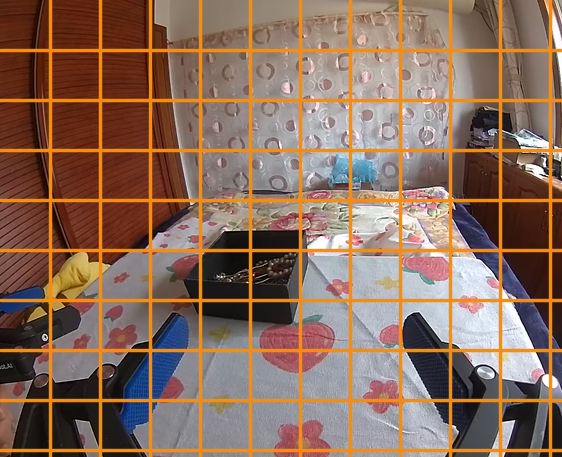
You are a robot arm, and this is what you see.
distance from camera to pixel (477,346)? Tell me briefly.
Pixel (477,346) lies at roughly 20.4cm from the camera.

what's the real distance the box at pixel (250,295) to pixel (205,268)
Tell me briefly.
Going straight from the box at pixel (250,295) to pixel (205,268) covers 9.3cm.

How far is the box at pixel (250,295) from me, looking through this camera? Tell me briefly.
Seen from the camera, the box at pixel (250,295) lies at a depth of 28.2cm.

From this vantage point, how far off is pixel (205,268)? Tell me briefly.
Pixel (205,268) lies at roughly 34.3cm from the camera.

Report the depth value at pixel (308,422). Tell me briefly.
The camera sees pixel (308,422) at a depth of 17.7cm.

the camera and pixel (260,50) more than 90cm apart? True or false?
true

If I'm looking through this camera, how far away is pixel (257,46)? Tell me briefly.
Pixel (257,46) appears at a camera distance of 181.1cm.

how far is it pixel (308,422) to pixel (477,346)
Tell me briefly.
Measured point to point, pixel (308,422) and pixel (477,346) are 19.2cm apart.

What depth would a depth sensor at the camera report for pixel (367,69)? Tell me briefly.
The depth of pixel (367,69) is 171.9cm.

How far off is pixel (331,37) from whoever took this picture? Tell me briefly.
The range from the camera to pixel (331,37) is 166.9cm.

